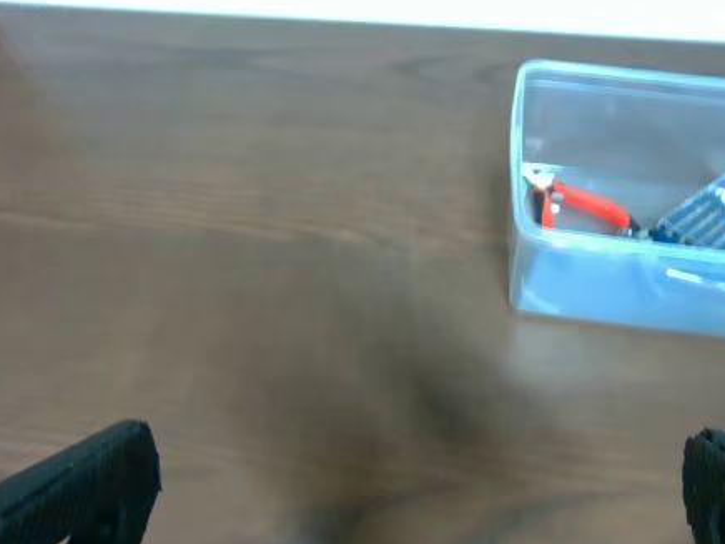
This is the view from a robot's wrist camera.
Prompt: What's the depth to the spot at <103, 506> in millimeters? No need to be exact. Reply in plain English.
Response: Roughly 88 millimetres.

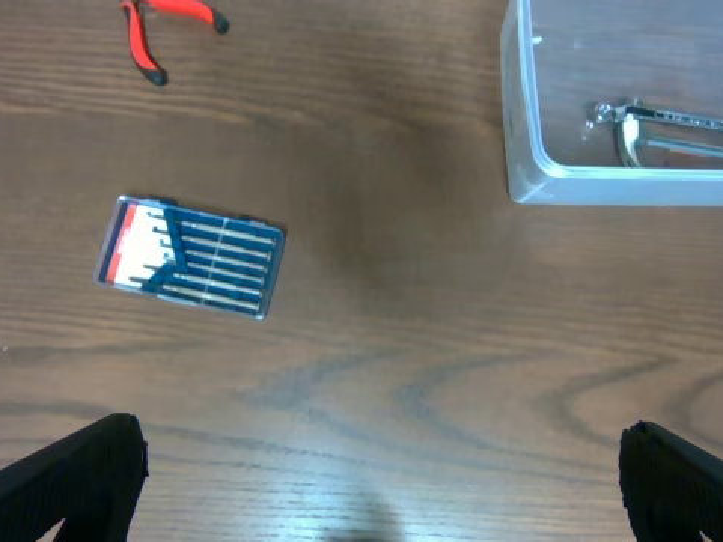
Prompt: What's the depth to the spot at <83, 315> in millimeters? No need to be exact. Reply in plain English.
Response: Roughly 377 millimetres.

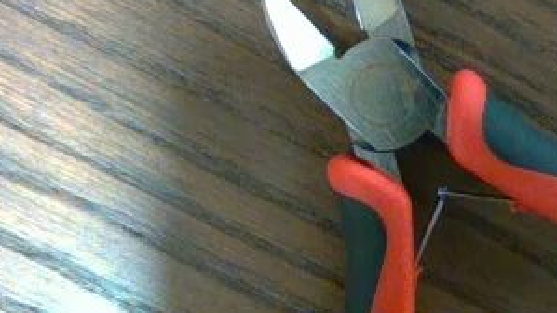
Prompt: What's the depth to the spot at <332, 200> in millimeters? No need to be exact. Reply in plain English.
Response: Roughly 93 millimetres.

